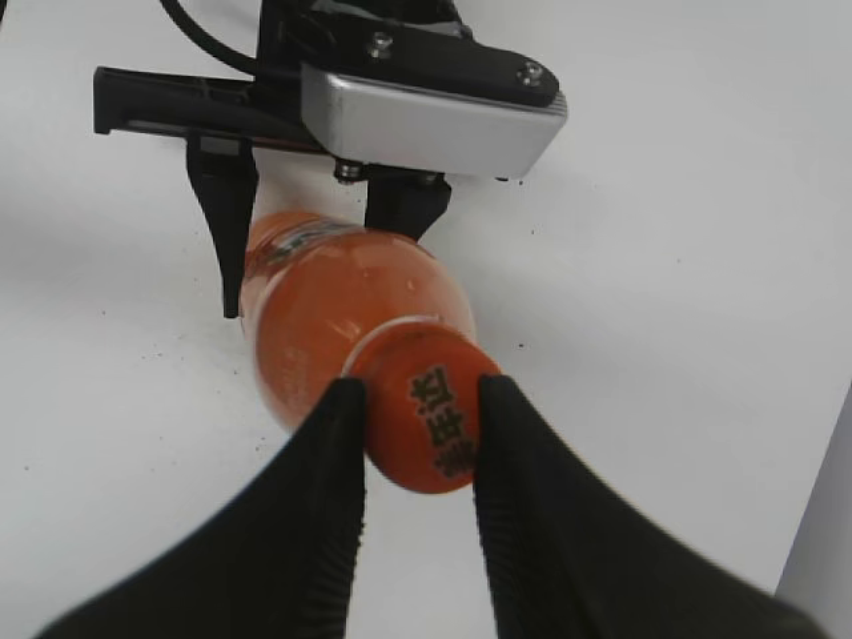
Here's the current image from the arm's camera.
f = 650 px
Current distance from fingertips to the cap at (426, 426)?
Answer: Approximately 0.2 inches.
